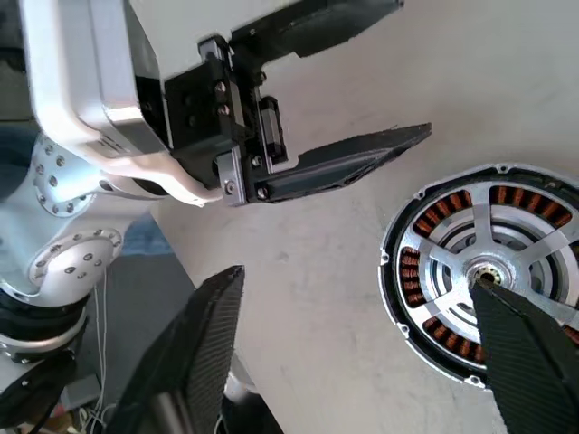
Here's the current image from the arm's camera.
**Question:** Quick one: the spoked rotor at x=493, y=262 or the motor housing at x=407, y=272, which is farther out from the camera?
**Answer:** motor housing

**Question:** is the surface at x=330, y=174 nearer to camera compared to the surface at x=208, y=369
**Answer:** no

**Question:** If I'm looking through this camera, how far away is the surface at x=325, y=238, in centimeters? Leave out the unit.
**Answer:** 24.1

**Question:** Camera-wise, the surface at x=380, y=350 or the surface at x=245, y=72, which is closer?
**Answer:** surface at x=245, y=72

